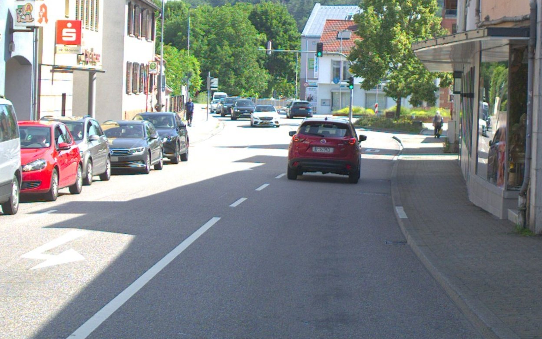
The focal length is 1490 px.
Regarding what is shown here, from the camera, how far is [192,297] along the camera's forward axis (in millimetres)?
13236

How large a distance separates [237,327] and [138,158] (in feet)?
92.3

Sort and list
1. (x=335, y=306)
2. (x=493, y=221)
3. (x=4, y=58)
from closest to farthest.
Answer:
(x=335, y=306)
(x=493, y=221)
(x=4, y=58)

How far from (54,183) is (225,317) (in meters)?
12.4

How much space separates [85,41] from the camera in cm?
4804

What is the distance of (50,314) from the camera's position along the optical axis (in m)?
11.6

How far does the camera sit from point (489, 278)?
15.4m

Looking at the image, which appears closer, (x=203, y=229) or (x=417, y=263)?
(x=417, y=263)

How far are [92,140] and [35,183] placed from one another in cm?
597

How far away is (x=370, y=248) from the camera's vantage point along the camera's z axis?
20.1m

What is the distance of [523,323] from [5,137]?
1090 centimetres

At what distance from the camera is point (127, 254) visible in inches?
667

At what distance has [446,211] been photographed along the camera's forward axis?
2679 cm

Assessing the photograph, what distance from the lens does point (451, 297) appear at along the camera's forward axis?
14.5 metres

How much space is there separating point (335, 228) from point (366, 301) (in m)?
9.19

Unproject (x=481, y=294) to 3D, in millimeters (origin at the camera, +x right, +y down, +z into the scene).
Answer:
(1965, 1156, 13993)

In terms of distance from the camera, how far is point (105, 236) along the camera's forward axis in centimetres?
1928

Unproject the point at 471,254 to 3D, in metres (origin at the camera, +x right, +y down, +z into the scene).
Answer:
(2.47, 1.03, 18.45)

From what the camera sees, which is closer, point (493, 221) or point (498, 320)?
point (498, 320)

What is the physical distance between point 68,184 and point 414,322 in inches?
619

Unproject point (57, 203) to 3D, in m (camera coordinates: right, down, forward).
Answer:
(-3.79, 0.60, 26.42)

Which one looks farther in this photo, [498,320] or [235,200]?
[235,200]

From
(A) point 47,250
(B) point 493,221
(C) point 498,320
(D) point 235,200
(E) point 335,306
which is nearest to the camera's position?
(C) point 498,320
